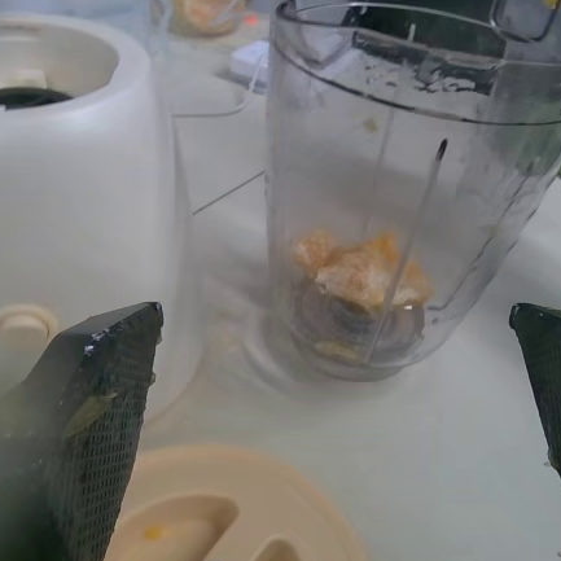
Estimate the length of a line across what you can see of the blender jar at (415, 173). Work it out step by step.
Actual span ≈ 10.6 cm
Opposite edges: (268, 172), (555, 175)
Span in pixels = √((555 - 268)² + (175 - 172)²) = 287 px
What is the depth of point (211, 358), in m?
0.269
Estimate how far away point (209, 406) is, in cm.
24.7
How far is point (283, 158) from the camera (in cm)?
19.0
